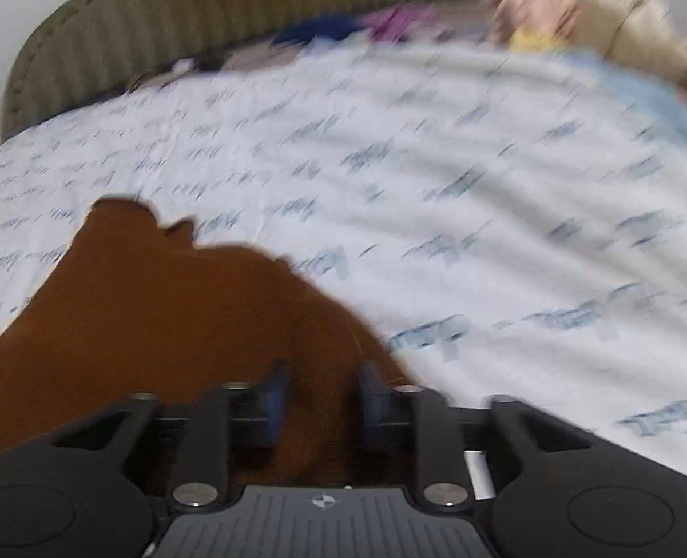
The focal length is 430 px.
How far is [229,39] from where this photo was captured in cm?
117.0

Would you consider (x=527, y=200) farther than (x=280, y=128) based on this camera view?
No

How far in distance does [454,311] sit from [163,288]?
147 mm

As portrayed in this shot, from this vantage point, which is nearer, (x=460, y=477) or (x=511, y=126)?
(x=460, y=477)

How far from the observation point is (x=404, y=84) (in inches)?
17.08

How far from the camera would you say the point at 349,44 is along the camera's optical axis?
859 mm

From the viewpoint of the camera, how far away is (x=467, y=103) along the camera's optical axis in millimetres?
367

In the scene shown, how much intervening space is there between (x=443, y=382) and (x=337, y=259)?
0.330 feet

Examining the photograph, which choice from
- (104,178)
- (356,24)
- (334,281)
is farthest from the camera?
(356,24)

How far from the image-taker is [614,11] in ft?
1.63

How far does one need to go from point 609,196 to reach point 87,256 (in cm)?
32.8

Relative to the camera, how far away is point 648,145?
0.821 feet

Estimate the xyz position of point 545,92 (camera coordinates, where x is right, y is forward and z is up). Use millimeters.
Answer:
(199, 352, 179)

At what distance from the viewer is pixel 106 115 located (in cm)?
52.8

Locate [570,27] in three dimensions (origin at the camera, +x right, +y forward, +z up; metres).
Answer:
(0.453, 0.643, 0.488)

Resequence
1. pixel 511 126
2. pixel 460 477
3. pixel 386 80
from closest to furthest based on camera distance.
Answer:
pixel 460 477, pixel 511 126, pixel 386 80

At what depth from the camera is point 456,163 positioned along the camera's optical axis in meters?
0.29

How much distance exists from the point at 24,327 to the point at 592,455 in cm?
24.7

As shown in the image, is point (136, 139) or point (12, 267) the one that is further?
point (136, 139)

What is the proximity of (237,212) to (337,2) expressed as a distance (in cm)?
141.6

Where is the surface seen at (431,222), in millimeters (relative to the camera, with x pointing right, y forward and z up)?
(53, 252, 34)

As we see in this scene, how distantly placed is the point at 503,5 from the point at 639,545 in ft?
3.00

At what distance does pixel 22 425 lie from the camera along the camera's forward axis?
129mm
